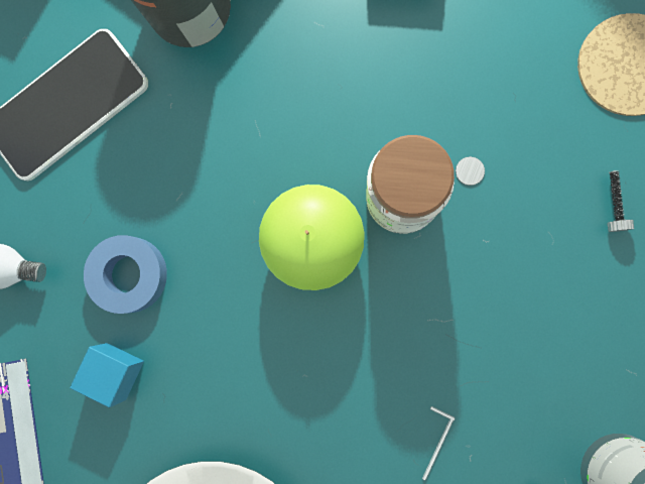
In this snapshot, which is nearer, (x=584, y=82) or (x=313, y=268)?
(x=313, y=268)

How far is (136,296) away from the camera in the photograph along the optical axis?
51.0cm

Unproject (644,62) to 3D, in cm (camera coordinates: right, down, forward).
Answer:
(27.0, -15.1, 51.5)

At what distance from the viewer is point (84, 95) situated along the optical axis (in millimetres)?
539

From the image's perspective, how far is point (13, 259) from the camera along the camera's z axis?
51.1cm

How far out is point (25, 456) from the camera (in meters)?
0.51

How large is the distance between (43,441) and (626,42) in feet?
1.96

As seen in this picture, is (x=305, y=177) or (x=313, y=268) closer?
(x=313, y=268)

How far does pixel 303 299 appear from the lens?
0.52 metres

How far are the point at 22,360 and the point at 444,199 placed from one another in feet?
1.26

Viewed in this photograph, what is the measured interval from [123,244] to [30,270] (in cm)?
7.9

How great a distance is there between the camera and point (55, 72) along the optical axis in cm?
54.2

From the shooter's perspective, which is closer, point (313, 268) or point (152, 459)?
point (313, 268)

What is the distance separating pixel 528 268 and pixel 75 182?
0.40 m

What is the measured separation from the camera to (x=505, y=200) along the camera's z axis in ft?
1.70

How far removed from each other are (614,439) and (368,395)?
19.5 centimetres

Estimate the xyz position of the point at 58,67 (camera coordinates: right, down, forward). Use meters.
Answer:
(-0.233, -0.154, 0.542)

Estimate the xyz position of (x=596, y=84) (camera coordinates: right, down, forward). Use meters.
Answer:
(0.230, -0.132, 0.516)

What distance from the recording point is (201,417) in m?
0.52

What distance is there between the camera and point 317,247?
0.45 m

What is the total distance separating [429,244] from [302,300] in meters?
0.12
